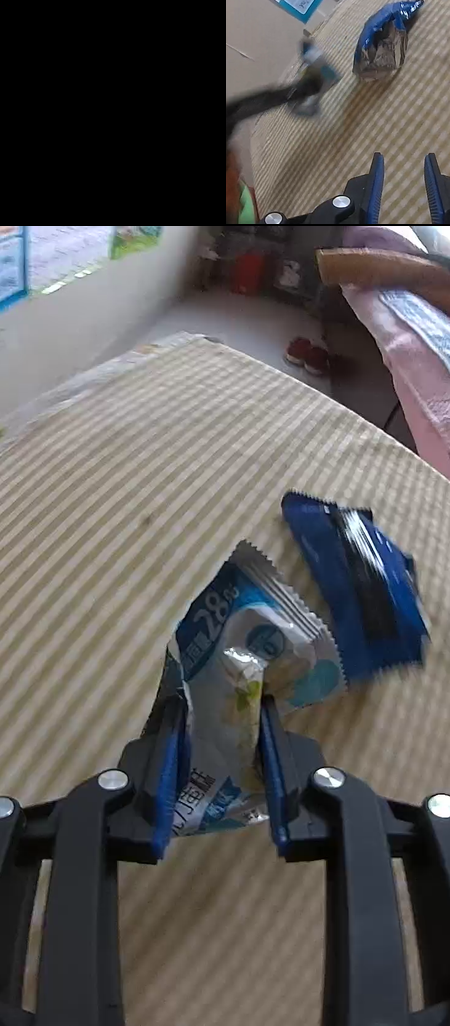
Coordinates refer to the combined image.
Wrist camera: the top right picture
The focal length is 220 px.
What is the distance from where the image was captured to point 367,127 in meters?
0.219

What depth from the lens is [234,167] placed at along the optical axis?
7.35 inches

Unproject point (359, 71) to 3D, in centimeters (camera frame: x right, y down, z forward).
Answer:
(2.0, -3.8, 20.6)

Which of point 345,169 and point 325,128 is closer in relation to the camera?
point 345,169

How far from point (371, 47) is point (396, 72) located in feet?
0.130

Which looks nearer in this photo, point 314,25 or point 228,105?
point 228,105

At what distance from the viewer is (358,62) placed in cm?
20.1

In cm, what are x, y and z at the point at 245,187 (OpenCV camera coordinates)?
(-19.5, 14.6, 40.5)

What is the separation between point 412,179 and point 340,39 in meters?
0.251

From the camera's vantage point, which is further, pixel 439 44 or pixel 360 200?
pixel 439 44

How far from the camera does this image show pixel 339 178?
22.4cm

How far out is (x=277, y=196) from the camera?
0.305m

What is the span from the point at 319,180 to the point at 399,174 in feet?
0.350

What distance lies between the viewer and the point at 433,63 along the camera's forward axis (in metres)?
0.187

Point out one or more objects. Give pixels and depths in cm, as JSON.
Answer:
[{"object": "light wrapper", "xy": [327, 73], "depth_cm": 22.5}, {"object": "dark blue wrapper", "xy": [383, 44], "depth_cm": 20.3}]

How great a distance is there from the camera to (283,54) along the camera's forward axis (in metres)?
0.704

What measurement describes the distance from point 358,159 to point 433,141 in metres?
0.080

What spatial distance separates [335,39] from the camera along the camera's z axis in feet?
1.159
